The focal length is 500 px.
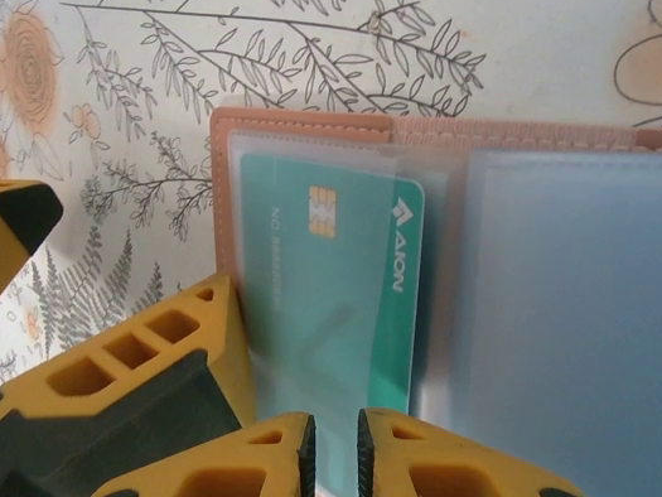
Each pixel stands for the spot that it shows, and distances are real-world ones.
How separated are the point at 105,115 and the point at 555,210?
15.0cm

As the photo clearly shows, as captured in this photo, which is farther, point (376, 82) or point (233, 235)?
point (233, 235)

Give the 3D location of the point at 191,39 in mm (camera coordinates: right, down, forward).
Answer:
(-39, -59, 140)

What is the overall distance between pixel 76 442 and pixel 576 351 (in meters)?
0.092

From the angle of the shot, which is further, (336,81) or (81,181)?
(81,181)

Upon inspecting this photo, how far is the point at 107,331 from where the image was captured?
112 millimetres

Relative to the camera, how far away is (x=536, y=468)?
68mm

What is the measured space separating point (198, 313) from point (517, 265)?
0.074 meters

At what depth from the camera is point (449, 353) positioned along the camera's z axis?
10.7 cm

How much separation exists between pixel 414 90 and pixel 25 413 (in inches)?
3.83

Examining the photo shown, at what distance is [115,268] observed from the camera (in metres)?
0.188

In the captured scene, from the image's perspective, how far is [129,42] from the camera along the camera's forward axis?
157mm

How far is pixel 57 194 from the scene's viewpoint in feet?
0.672

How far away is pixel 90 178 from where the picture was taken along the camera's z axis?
0.613 ft

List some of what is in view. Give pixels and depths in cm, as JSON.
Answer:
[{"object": "teal card", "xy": [319, 294], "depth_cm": 11.9}, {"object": "card holder", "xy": [309, 130], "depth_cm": 12.0}]

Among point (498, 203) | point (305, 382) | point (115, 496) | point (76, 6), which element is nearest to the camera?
point (115, 496)

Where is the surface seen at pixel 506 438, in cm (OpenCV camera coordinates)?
(3.7, 4.0, 10.3)

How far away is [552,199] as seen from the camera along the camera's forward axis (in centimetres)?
9.2
